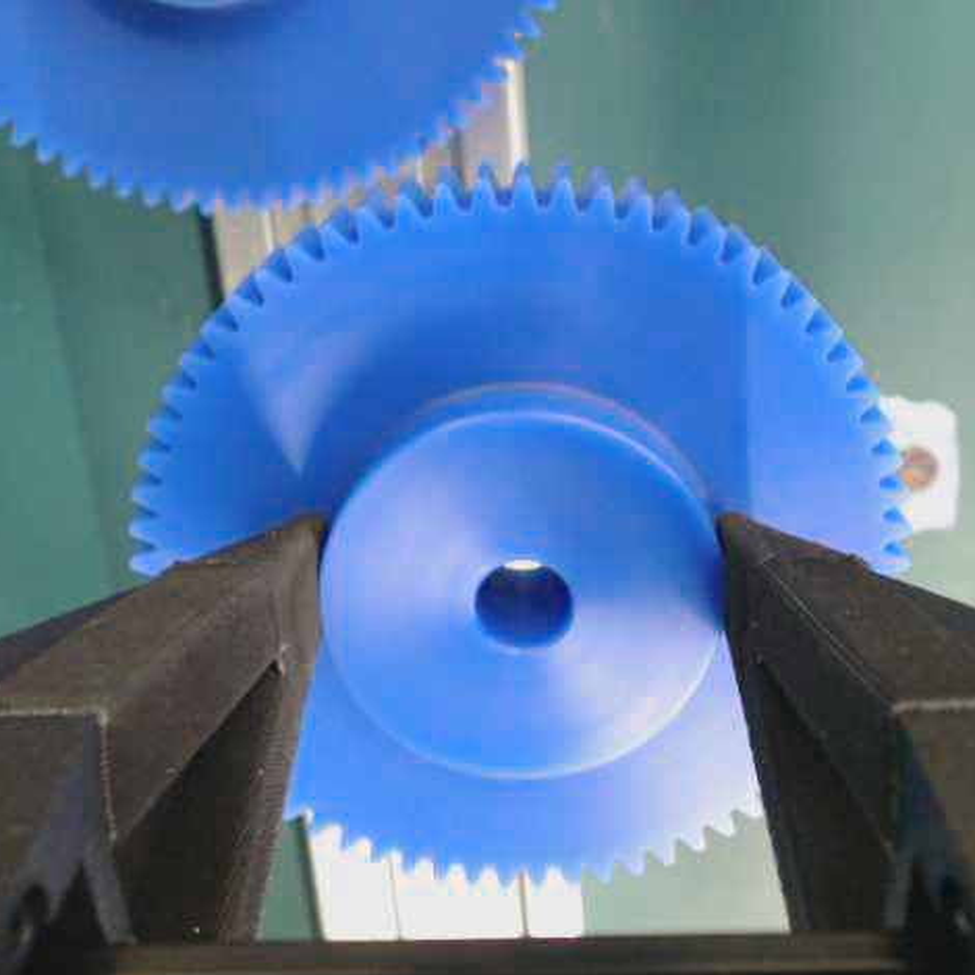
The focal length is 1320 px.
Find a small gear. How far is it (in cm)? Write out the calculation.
Pixel: (523, 384)
Opposite edges: (330, 823), (690, 212)
Apparent span = sqrt((690 - 330)^2 + (823 - 212)^2) = 709 px
Actual span ≈ 9.4 cm
Distance = focal length * actual span / apparent span = 1320 * 9.4 / 709 = 17.5 cm
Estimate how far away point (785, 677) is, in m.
0.14
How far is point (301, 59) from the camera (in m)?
0.22
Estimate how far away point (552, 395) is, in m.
0.16
